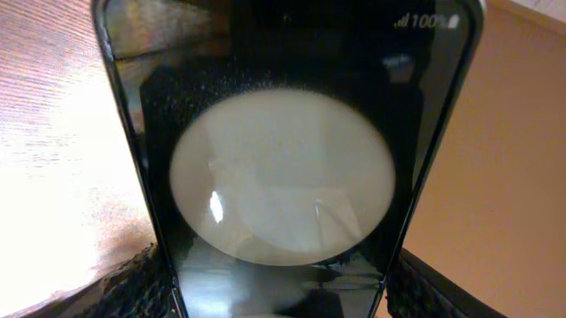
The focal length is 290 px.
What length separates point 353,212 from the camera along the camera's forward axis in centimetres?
7.7

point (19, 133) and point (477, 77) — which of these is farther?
point (477, 77)

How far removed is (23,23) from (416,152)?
17.8 cm

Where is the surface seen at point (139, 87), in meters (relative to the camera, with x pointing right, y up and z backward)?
(-0.031, 0.015, -0.062)

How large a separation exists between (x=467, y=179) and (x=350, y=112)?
0.764 m

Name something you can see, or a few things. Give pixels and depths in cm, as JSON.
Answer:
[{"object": "black phone", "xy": [283, 168], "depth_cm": 7.1}]

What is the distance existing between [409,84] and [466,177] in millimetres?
760

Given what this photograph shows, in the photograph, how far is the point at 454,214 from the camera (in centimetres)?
70.1

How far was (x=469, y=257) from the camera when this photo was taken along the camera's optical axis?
26.95 inches

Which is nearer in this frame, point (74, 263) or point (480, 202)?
point (74, 263)

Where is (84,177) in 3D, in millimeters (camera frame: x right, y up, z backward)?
(-149, -14, -217)

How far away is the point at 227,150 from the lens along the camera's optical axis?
6.9cm

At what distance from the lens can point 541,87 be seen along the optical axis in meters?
0.647

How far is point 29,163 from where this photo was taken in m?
0.179

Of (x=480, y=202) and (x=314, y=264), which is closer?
(x=314, y=264)

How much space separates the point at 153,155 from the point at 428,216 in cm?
77.9

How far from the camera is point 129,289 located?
0.230 feet

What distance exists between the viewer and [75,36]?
154 mm
